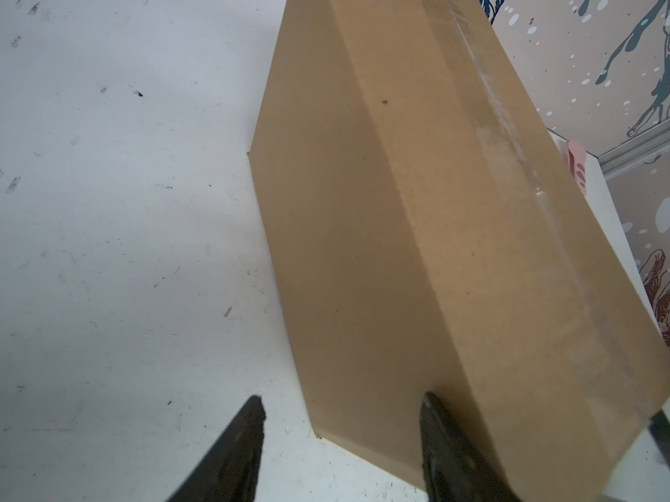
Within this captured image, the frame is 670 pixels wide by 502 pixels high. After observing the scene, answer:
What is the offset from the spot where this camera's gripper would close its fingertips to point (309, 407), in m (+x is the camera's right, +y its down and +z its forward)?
(-0.019, 0.057, 0.112)

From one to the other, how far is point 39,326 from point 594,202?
76.6 centimetres

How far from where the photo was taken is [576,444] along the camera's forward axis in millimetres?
84

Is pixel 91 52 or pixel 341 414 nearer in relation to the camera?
pixel 341 414

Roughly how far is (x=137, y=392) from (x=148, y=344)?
0.087 feet

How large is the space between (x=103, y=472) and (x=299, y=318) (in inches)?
5.23

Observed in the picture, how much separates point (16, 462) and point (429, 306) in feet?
0.736

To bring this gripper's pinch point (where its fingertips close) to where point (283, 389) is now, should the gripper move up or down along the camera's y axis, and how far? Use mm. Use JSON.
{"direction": "down", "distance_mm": 47}

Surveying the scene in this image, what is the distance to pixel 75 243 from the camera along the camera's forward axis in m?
0.193

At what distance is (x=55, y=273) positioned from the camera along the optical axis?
0.184 meters

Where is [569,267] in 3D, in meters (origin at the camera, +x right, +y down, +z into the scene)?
(0.098, 0.006, 0.116)

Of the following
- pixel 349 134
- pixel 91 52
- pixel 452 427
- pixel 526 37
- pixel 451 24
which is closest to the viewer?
pixel 452 427

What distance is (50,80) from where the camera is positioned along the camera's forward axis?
0.723ft

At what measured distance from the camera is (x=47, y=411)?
0.536 ft

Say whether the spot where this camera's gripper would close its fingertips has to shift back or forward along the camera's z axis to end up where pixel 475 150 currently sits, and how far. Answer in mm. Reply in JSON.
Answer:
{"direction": "forward", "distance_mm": 20}

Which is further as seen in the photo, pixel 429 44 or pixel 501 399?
pixel 429 44

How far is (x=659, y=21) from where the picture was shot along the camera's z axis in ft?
1.363

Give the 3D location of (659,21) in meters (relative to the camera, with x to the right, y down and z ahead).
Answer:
(0.498, -0.329, 0.414)

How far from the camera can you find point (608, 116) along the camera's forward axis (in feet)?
1.820

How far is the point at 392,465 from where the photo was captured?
0.387 ft

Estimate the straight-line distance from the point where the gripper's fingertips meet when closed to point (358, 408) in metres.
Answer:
0.048

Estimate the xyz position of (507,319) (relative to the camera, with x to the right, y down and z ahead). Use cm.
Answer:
(5.5, 2.0, 8.9)

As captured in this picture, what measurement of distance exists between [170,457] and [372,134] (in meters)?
0.208

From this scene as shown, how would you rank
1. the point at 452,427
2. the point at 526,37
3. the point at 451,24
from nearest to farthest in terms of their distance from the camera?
the point at 452,427 → the point at 451,24 → the point at 526,37

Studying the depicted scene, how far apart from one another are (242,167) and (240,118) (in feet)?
0.174

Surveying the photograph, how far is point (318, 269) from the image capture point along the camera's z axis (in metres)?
0.155

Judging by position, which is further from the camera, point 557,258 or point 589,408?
point 557,258
